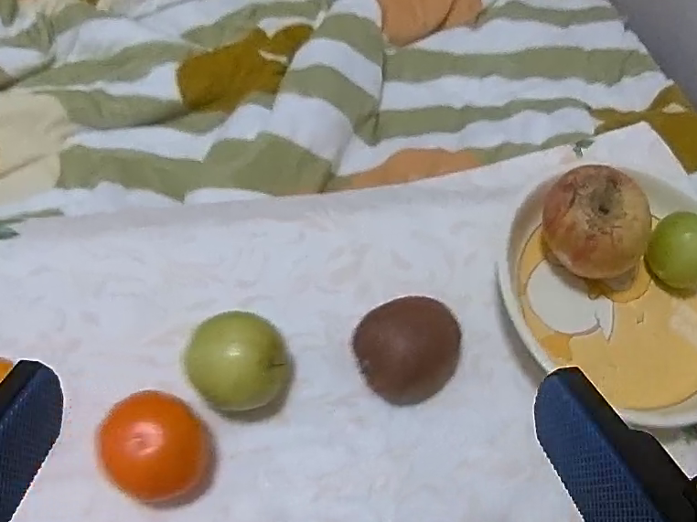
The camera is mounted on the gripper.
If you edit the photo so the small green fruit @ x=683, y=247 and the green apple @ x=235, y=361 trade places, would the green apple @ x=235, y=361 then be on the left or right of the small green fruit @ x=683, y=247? right
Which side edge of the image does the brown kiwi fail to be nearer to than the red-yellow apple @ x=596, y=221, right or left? right
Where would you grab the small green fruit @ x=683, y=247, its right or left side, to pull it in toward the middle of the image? left
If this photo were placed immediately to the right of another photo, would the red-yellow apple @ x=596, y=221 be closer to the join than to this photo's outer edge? no
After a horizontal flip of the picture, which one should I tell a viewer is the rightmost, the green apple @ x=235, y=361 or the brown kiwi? the green apple
